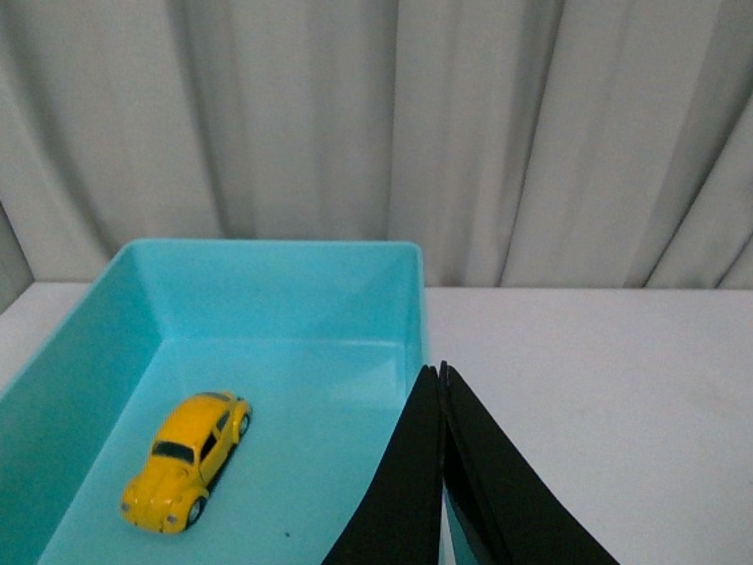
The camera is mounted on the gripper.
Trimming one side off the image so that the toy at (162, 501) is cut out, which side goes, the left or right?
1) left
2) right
1) left

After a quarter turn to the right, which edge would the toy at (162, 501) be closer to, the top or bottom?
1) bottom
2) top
2) top

